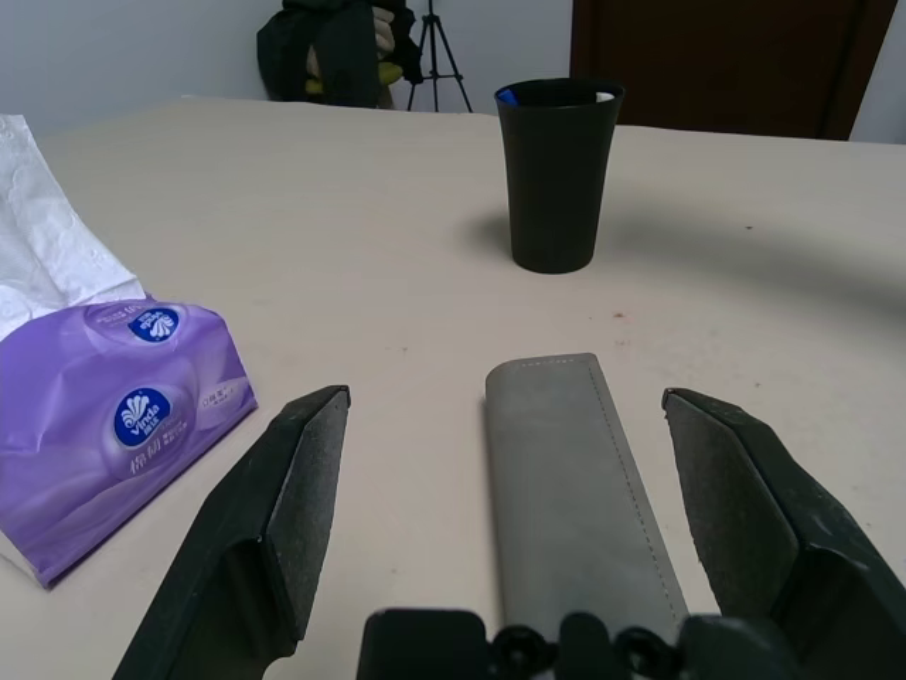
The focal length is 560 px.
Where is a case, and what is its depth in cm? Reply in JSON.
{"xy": [572, 495], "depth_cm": 20.5}
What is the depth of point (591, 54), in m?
1.988
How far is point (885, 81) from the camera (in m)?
1.714
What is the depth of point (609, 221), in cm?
45.4
